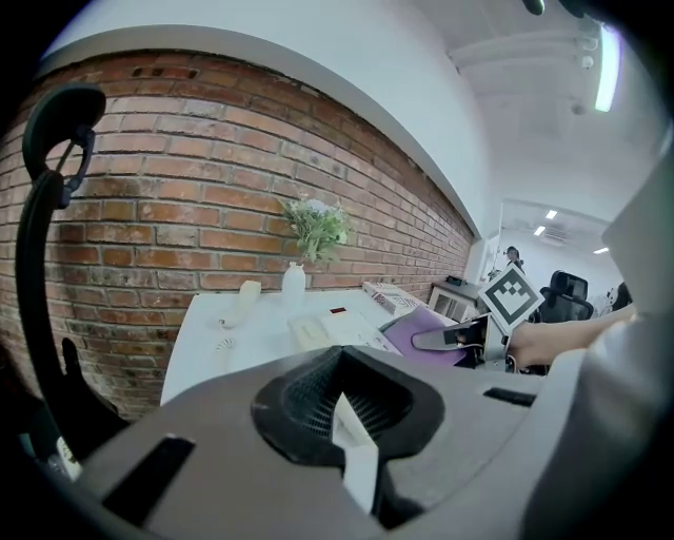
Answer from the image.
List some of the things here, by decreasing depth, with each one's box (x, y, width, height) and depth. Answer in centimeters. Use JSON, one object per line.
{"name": "white box", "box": [362, 282, 63, 35], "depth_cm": 54.6}
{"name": "green flower bouquet", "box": [283, 198, 67, 66], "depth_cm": 40.7}
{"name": "white vase", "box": [281, 262, 24, 47], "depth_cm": 40.2}
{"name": "cream plastic object", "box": [219, 281, 42, 47], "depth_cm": 38.4}
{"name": "cream plastic object", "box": [289, 316, 48, 36], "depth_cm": 24.3}
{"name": "cream plastic object", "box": [214, 335, 22, 36], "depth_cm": 22.1}

